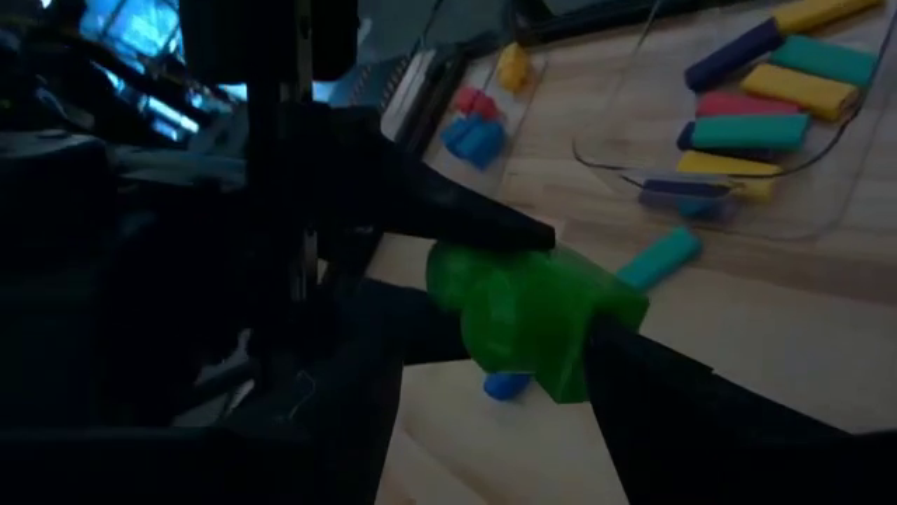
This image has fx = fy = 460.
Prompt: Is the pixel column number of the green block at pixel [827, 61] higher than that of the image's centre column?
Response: yes

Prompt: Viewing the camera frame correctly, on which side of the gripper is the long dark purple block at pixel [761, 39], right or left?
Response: right

